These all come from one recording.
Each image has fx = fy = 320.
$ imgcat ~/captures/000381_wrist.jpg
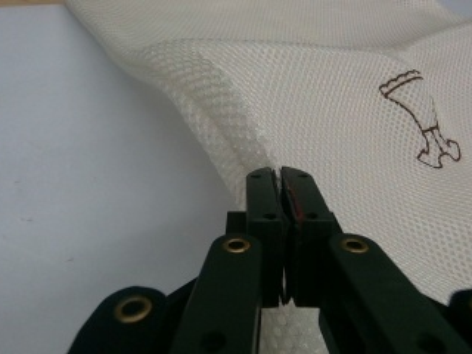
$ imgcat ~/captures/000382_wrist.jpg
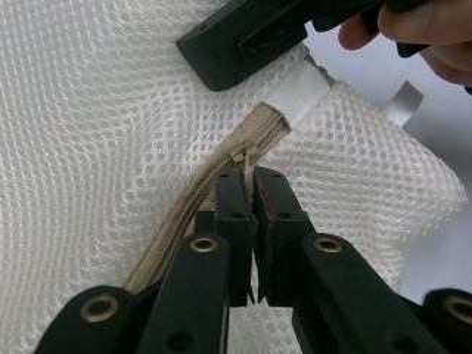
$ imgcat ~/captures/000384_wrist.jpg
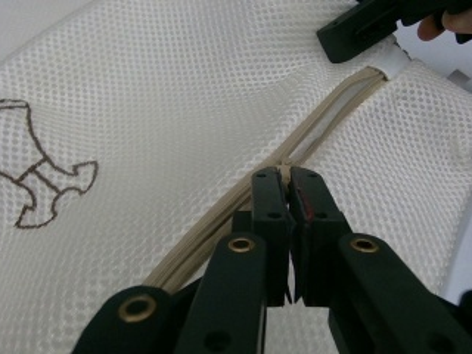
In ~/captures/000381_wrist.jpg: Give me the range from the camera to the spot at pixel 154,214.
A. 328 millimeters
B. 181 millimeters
B
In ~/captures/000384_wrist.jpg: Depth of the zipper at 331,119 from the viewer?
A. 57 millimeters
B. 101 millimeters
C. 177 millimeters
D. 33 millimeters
C
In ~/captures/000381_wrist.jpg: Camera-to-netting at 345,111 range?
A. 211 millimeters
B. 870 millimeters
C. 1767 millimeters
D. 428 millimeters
A
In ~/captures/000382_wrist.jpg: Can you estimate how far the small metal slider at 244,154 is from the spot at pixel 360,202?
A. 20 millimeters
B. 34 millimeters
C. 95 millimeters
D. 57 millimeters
D
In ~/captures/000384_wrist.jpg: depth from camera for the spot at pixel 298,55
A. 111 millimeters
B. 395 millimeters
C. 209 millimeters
C
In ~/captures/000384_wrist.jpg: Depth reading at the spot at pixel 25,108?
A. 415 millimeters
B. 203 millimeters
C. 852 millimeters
B
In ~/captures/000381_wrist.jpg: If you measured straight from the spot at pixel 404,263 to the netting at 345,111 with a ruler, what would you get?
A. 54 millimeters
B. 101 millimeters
B
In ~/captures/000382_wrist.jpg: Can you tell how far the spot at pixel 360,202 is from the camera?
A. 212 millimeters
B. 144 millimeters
B
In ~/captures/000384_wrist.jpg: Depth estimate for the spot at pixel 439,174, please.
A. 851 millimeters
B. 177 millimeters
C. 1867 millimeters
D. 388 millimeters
B
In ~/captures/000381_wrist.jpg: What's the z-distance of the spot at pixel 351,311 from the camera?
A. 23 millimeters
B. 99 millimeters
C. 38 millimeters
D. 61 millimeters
D
